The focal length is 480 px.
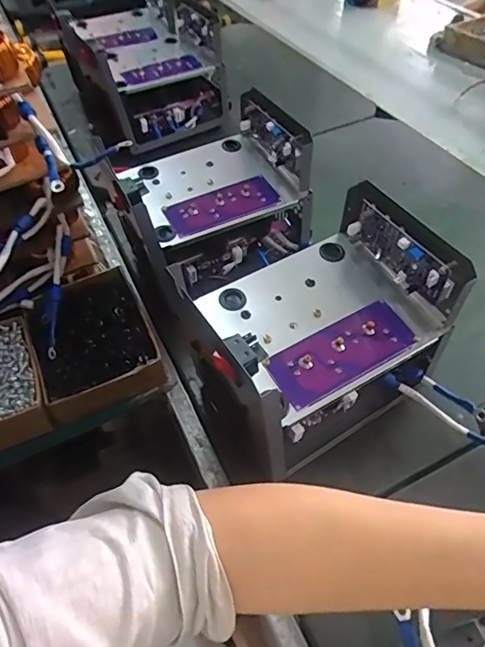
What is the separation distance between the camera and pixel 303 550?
27.1cm

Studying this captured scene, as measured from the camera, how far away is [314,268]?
0.48m

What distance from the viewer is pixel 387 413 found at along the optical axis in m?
0.51

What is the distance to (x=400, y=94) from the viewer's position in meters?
1.01

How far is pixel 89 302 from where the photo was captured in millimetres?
612

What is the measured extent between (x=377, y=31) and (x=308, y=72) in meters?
0.37

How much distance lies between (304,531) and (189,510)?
0.229 ft

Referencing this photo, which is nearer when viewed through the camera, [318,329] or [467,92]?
[318,329]

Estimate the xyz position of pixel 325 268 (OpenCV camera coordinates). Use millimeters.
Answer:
(84, -57, 484)

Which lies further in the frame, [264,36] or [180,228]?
[264,36]

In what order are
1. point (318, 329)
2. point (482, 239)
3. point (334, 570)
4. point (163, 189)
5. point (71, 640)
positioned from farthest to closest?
point (482, 239)
point (163, 189)
point (318, 329)
point (334, 570)
point (71, 640)

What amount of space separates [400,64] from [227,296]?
946 millimetres

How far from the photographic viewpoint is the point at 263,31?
4.273 feet

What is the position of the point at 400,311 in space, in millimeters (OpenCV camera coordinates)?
(154, -12, 468)

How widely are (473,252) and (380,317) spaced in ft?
1.01

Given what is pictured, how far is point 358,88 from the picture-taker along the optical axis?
3.379ft

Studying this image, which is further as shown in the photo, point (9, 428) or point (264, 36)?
point (264, 36)

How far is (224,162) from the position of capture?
611mm

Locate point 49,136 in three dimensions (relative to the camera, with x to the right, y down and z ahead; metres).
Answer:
(-0.197, -0.191, 0.473)

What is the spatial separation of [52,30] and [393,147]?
3.686 ft

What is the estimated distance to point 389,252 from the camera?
45.3 centimetres

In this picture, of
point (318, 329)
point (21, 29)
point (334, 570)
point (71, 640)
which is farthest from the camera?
point (21, 29)

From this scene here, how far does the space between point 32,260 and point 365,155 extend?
56.2 centimetres
